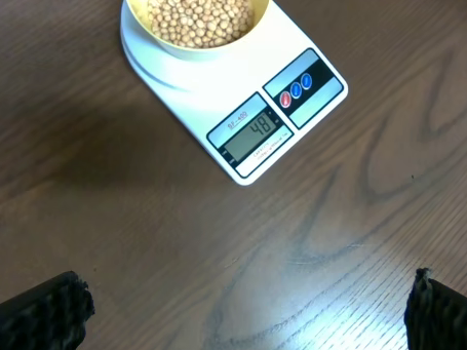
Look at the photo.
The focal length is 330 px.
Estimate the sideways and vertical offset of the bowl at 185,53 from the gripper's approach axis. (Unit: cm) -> Move the gripper 5.3 centimeters left and 4.4 centimeters up.
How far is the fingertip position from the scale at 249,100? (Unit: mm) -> 250 millimeters away.
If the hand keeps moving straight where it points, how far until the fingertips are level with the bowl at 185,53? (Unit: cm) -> 21.5 centimeters along the approach axis.
